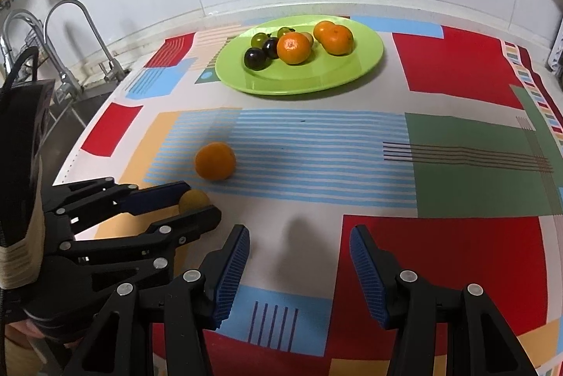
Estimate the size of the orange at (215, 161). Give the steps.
True span ≈ 3.0 cm
Edges: (215, 142), (215, 180)
Span in the image = 180 − 142 = 38 px
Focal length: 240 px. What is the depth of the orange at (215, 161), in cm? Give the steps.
Distance = focal length × true span / span in the image = 240 × 3.0 / 38 = 18.9 cm
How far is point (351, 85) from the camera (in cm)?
24.6
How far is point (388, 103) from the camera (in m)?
0.22
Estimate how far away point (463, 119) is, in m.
0.20
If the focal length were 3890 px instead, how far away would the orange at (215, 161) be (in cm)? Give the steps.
Distance = focal length × true span / span in the image = 3890 × 3.0 / 38 = 307.1 cm
